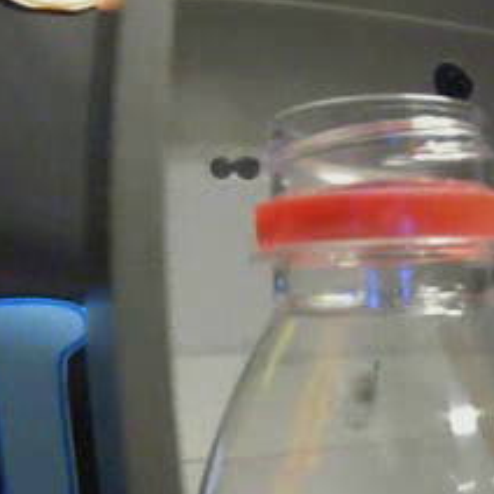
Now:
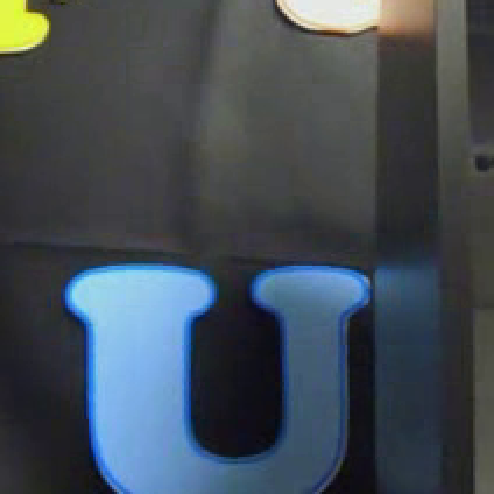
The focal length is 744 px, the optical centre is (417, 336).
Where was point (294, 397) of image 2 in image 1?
[11, 461]
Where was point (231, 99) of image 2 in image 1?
out of view
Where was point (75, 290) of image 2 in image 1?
out of view
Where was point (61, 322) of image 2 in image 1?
out of view
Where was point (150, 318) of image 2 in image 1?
out of view
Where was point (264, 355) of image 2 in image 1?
out of view
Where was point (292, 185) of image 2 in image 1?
out of view
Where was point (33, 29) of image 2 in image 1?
out of view
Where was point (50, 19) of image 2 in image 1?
out of view
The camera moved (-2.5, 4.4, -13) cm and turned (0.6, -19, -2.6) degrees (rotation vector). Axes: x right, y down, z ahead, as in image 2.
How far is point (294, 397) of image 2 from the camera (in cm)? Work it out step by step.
Match in image 1: (11, 461)
Lens distortion: too large to triangulate
Estimated depth: about 75.7 cm
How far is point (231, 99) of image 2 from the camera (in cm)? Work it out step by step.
Match in image 1: out of view, so can't triangulate
Estimated depth: about 77.6 cm
